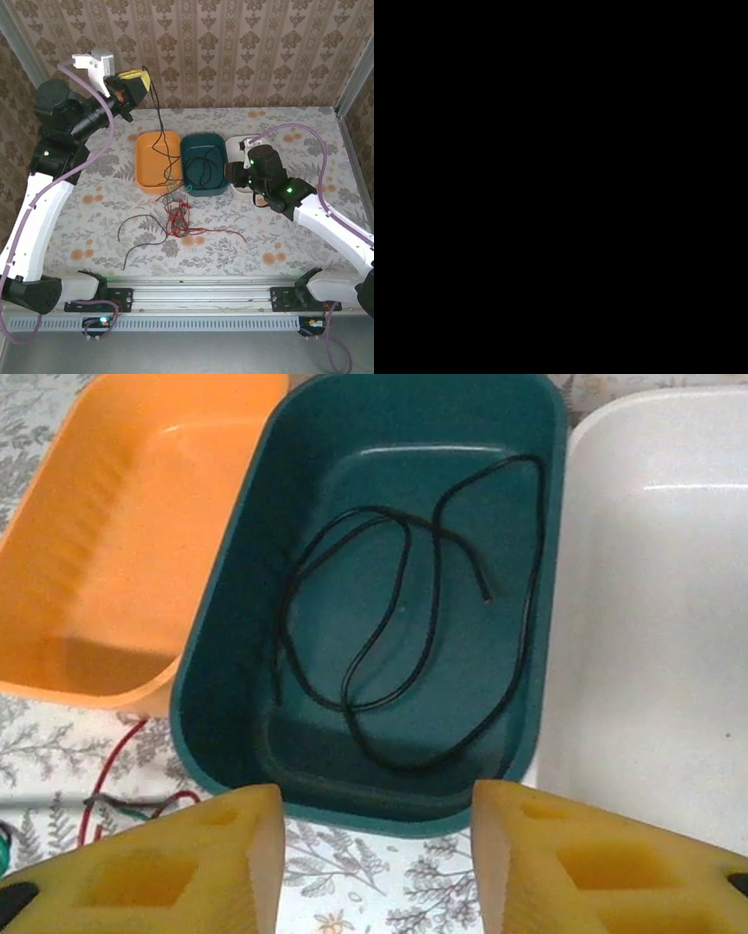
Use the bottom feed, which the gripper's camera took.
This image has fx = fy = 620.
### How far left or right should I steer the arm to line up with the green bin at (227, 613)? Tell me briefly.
Just about 2.8in to the left.

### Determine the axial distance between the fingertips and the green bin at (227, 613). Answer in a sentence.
It's 8.1in.

